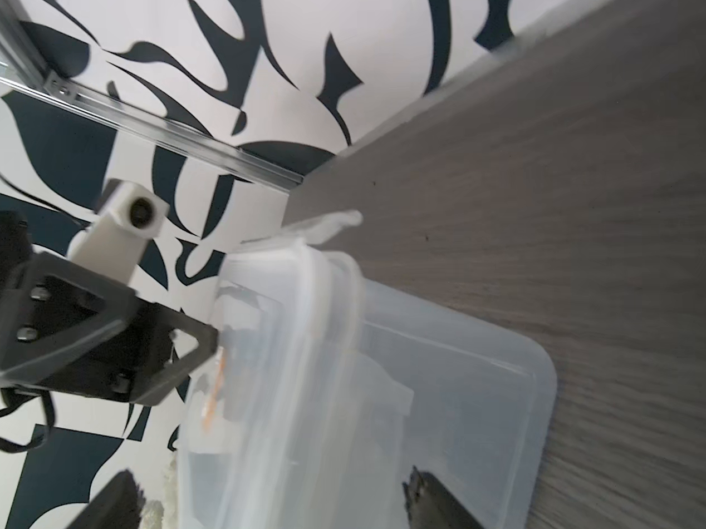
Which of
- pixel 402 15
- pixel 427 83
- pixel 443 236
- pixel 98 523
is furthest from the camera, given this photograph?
pixel 427 83

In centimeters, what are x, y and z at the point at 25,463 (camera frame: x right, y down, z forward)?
(-49.6, 28.3, 48.2)

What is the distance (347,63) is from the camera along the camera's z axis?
350 mm

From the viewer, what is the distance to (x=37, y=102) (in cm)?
49.6

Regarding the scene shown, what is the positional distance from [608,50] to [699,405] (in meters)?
0.143

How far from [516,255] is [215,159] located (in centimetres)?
53.0

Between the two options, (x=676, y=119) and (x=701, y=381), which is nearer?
(x=701, y=381)

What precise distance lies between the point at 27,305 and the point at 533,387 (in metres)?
0.242

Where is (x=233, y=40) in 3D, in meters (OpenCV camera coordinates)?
(-0.118, -0.203, 0.354)

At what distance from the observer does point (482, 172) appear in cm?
23.8

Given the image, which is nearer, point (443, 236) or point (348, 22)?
point (443, 236)

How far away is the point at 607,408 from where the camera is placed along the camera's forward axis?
14.3 cm

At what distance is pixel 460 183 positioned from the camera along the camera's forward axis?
0.254 meters

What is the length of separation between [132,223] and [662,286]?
27.4 cm

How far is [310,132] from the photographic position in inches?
19.31

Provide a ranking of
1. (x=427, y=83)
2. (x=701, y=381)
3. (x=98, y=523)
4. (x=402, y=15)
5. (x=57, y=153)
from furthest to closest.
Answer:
(x=57, y=153), (x=427, y=83), (x=402, y=15), (x=701, y=381), (x=98, y=523)

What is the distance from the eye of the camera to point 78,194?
1.712 ft

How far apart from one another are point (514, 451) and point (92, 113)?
64.7cm

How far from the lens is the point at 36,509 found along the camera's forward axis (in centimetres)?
48.8

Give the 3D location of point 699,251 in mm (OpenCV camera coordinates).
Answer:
(105, -3, 138)

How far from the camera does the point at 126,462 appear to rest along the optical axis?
0.546 meters

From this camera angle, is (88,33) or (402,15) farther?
(88,33)

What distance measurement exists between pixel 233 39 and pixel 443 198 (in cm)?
25.4
